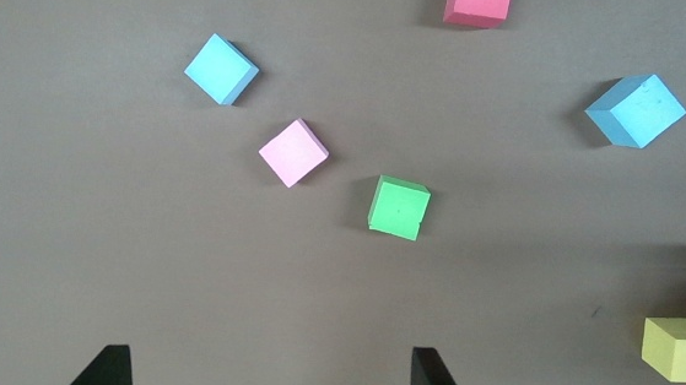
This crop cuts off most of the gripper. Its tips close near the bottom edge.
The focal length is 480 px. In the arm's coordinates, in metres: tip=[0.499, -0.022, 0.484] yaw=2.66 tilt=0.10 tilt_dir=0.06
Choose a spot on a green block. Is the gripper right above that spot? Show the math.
Green block: at (400, 205)
Where the gripper would land: (325, 190)
Gap right in the image ≈ 0.095 m
Gap up in the image ≈ -0.013 m
Image right, in the arm's axes = (cos(yaw), sin(yaw)) = (cos(2.66), sin(2.66)) = (-0.886, 0.463)
Image up, in the arm's axes = (-sin(yaw), cos(yaw)) = (-0.463, -0.886)
Move = gap right × image right + gap up × image up = 0.095 × (-0.886, 0.463) + (-0.013) × (-0.463, -0.886) = (-0.078, 0.056) m
Target = tip + move = (0.499, -0.022) + (-0.078, 0.056) = (0.421, 0.034) m
Length of the move = √((-0.078)² + 0.056²) = 0.096 m
Lined up (within 0.02 m)? 0.096 ≥ 0.02, so no
